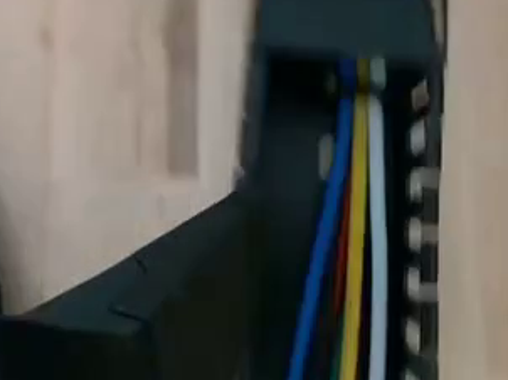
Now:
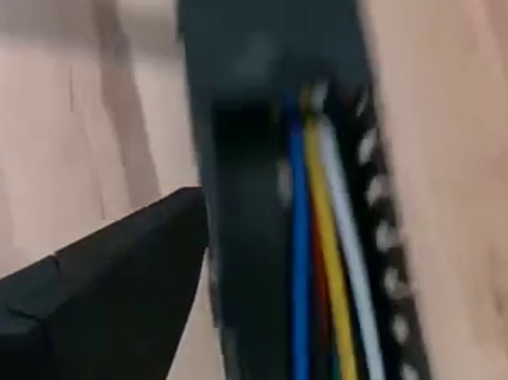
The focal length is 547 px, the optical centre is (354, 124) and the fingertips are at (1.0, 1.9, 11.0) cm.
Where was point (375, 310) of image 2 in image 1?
[389, 307]
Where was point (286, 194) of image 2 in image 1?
[325, 163]
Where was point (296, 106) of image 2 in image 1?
[353, 79]
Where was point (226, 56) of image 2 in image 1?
[293, 19]
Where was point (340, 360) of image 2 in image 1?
[342, 353]
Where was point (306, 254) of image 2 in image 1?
[332, 229]
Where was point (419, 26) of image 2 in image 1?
[496, 26]
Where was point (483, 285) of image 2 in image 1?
[507, 312]
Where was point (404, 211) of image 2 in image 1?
[441, 209]
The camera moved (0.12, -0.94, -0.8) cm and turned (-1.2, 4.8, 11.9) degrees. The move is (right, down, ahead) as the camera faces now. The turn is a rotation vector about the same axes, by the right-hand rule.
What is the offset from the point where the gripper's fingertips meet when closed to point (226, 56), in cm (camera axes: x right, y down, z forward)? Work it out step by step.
In image 1: (293, 19)
Lens distortion: small
With the camera's turn undone = (293, 19) rotated by (1.2, -4.8, -11.9) degrees = (224, 25)
Disparity in y = 25 − 56 = -31 px
Pixels from centre = 25 − 124 = -99 px
Depth = (focal length × move down − pixels from centre × move ahead) ÷ disparity = (547 × (-0.94) − (-99) × (-0.8)) ÷ (-31) = (-514.18 − 79.2) ÷ (-31) = -593.38 ÷ (-31) = 19.1 cm
Right of the camera = (x − centre x) × depth ÷ focal length = (226 − 354) × 19.1 ÷ 547 = -4.5 cm
Down from the camera = (y − centre y) × depth ÷ focal length = (56 − 124) × 19.1 ÷ 547 = -2.4 cm
Offset = (right, down, depth) − fingertips = (-4.5, -2.4, 19.1) − (1.0, 1.9, 11.0) = (-5.5, -4.3, 8.1) cm
Would the fingertips close on that exact spot? no
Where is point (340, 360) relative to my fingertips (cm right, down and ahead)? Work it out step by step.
In image 1: (342, 353)
Lens distortion: small
With the camera's turn undone = (342, 353) rotated by (1.2, -4.8, -11.9) degrees = (343, 342)
Disparity in y = 342 − 360 = -18 px
Pixels from centre = 342 − 124 = 218 px
Depth = (focal length × move down − pixels from centre × move ahead) ÷ disparity = (547 × (-0.94) − 218 × (-0.8)) ÷ (-18) = (-514.18 − (-174.4)) ÷ (-18) = -339.78 ÷ (-18) = 18.9 cm
Right of the camera = (x − centre x) × depth ÷ focal length = (340 − 354) × 18.9 ÷ 547 = -0.5 cm
Down from the camera = (y − centre y) × depth ÷ focal length = (360 − 124) × 18.9 ÷ 547 = 8.2 cm
Offset = (right, down, depth) − fingertips = (-0.5, 8.2, 18.9) − (1.0, 1.9, 11.0) = (-1.5, 6.3, 7.9) cm
Would the fingertips close on that exact spot? no
